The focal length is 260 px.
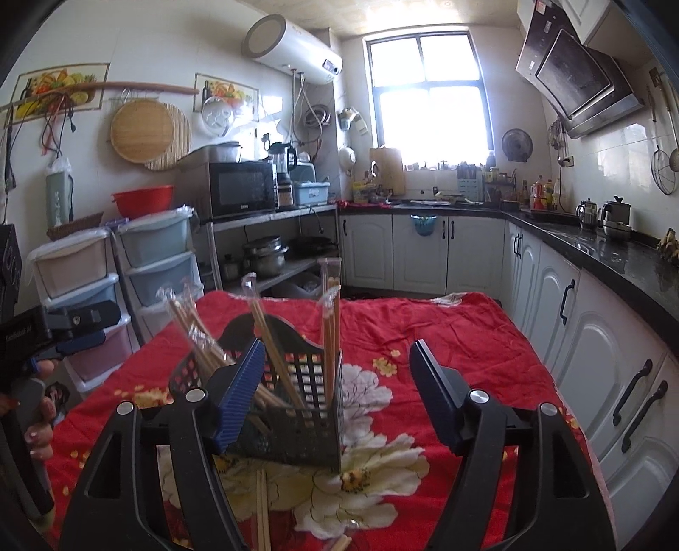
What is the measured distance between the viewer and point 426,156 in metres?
2.117

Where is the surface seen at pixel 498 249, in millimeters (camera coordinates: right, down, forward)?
(1100, -202, 1531)

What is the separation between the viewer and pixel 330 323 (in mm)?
173

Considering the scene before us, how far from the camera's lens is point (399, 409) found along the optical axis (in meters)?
0.300

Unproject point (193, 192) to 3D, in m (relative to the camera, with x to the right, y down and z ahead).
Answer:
(-0.668, -0.404, 1.032)

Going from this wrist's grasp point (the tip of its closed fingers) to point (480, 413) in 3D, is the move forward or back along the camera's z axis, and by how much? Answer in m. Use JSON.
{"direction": "back", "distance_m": 0.066}

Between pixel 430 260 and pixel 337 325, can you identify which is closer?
pixel 337 325

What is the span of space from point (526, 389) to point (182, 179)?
145.9 cm

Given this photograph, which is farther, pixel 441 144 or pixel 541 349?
pixel 441 144

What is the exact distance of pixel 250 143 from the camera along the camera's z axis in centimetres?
156.3

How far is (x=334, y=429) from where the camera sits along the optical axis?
0.203 metres

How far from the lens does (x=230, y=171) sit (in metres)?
1.051

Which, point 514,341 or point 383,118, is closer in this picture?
point 514,341

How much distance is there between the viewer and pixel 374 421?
0.289 metres

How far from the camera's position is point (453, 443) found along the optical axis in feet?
0.200

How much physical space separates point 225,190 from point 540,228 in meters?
1.313

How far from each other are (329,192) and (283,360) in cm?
213.9

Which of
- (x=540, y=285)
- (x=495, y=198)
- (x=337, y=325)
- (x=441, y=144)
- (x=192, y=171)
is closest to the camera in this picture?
(x=337, y=325)

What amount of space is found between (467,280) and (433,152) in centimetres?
123.3

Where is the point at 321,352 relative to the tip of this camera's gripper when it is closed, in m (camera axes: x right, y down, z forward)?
(-0.017, 0.039, 0.131)

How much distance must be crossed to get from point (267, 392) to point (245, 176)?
3.797 feet

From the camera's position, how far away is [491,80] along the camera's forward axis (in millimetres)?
1525

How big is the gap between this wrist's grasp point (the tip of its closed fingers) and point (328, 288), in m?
0.062

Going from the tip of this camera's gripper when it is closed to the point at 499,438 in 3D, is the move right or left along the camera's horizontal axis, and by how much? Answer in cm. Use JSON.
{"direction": "right", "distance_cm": 4.3}

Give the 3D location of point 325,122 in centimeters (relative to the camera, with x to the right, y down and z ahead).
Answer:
(-9.9, -136.6, 197.6)

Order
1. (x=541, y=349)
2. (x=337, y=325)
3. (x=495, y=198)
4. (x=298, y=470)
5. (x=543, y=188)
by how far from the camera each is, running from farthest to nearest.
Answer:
(x=495, y=198)
(x=543, y=188)
(x=541, y=349)
(x=298, y=470)
(x=337, y=325)

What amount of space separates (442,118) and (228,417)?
2.623 meters
